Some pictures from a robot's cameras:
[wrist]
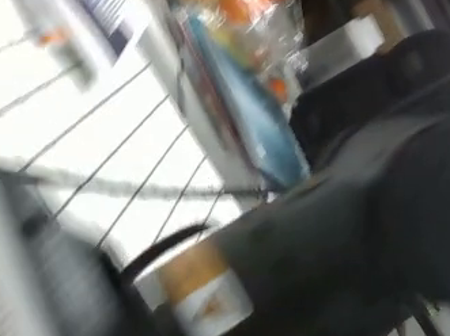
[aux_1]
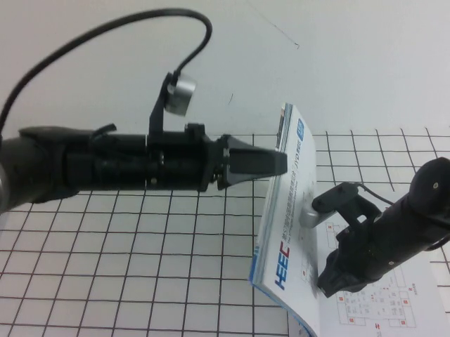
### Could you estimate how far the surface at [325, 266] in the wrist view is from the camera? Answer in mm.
266 mm

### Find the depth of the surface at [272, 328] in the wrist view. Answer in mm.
267 mm

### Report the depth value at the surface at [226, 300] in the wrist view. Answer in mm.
264 mm

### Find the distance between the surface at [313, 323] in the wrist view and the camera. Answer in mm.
268 mm

